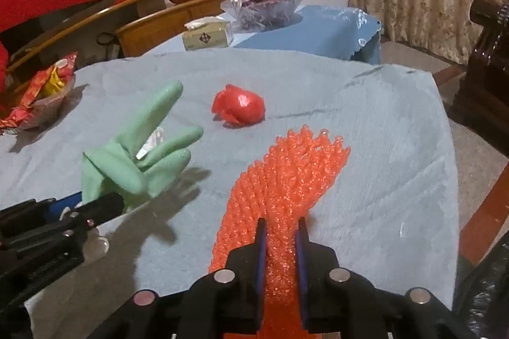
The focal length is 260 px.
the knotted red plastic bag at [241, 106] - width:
4.5 cm
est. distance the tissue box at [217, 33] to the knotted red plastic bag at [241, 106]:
38.4 cm
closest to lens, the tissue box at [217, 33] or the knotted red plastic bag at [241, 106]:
The knotted red plastic bag
